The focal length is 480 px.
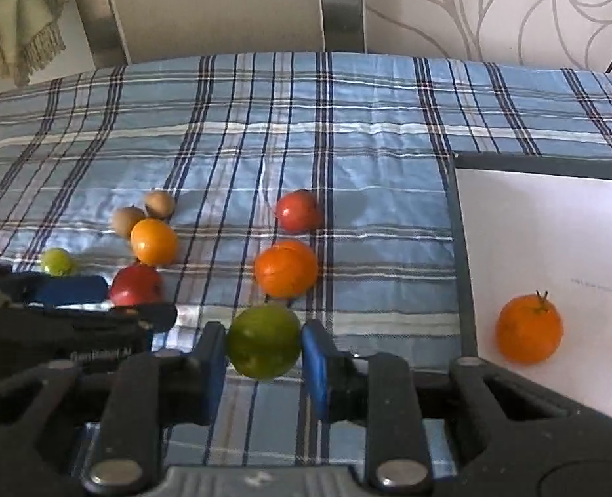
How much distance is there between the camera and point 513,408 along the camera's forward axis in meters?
0.08

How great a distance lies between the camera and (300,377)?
26.7cm

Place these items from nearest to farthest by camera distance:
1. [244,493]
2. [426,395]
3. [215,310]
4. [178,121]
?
[244,493] → [426,395] → [215,310] → [178,121]

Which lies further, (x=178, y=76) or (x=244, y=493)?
(x=178, y=76)

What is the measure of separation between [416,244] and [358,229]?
0.145ft

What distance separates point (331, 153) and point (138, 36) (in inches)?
14.97

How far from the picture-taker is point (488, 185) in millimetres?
348

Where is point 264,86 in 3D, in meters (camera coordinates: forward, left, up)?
(0.488, 0.042, 0.169)

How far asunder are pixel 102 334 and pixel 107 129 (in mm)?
343

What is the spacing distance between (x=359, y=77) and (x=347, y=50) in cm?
12.7

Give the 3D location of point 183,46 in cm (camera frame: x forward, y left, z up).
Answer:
(61.6, 16.6, 27.8)

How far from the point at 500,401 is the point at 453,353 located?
0.647 feet

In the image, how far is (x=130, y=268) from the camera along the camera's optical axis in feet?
0.98

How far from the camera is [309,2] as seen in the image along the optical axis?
559mm

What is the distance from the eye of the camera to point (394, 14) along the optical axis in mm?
609

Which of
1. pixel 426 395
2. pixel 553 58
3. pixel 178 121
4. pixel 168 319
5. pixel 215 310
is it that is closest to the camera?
pixel 426 395

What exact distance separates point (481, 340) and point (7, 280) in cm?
27.9

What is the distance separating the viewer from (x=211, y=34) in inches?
23.66

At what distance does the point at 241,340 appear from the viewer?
0.15m

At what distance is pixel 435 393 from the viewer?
9.1cm

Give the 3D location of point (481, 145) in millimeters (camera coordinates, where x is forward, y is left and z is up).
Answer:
(418, -162, 91)

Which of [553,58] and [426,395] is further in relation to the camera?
[553,58]

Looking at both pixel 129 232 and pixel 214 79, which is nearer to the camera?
pixel 129 232
